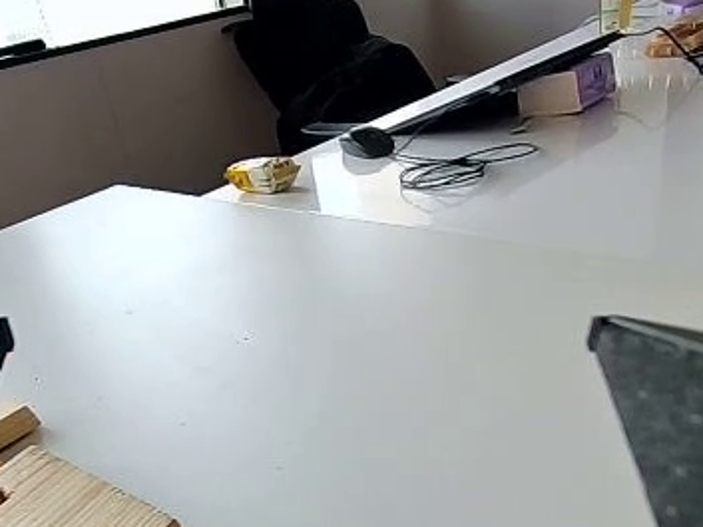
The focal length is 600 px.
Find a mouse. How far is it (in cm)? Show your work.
Position in the image: (365, 142)
Endpoints: (341, 142), (393, 142)
Apparent size = 393 - 341 = 52 px
Actual size ~ 8.0 cm
Depth = focal length * actual size / apparent size = 600 * 8.0 / 52 = 92.3 cm
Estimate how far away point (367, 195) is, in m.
0.738
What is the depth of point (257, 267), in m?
0.609
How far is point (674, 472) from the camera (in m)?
0.075
